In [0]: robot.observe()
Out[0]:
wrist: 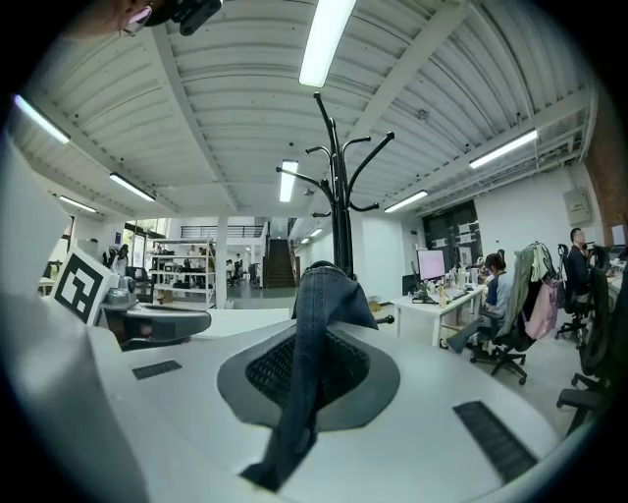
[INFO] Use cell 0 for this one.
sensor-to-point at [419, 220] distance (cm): 405
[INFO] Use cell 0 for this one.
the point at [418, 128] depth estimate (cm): 142
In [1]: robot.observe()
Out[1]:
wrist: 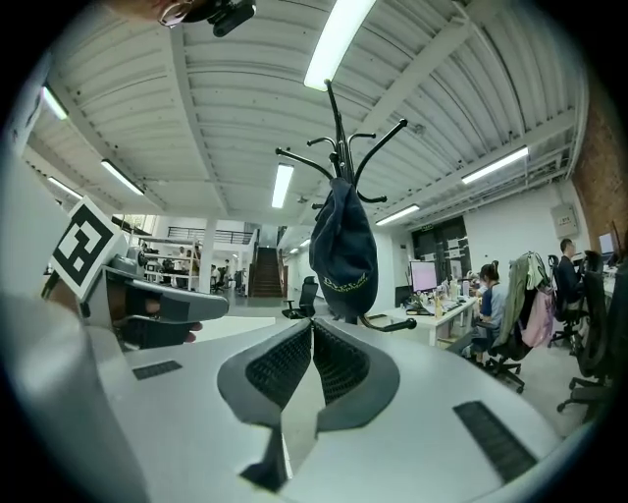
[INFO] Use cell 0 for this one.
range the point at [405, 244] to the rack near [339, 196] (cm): 426
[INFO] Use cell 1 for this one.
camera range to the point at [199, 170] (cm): 208
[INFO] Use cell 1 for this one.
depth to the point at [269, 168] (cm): 227
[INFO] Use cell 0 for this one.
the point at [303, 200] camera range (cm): 384
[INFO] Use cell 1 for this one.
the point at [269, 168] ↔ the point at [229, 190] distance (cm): 122
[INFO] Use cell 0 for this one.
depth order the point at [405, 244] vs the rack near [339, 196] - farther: point at [405, 244]
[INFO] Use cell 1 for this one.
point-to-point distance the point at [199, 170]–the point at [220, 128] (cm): 110
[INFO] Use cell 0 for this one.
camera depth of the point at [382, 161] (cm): 225
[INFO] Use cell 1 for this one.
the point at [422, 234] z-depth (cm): 412
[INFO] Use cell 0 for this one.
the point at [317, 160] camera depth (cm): 227
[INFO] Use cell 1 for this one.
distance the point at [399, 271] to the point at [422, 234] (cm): 151
